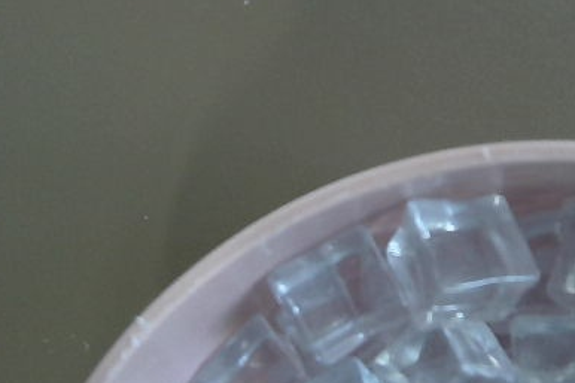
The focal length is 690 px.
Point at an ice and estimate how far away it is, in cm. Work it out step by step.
Pixel: (462, 258)
Edge pixels: (391, 263), (531, 255)
Span in pixels = sqrt((531 - 391)**2 + (263 - 255)**2) = 140 px
Physical span ~ 3.0 cm
Distance = focal length * physical span / span in pixels = 690 * 3.0 / 140 = 14.8 cm
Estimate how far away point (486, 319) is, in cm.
15.0
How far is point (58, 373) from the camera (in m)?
0.232
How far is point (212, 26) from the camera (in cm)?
22.6
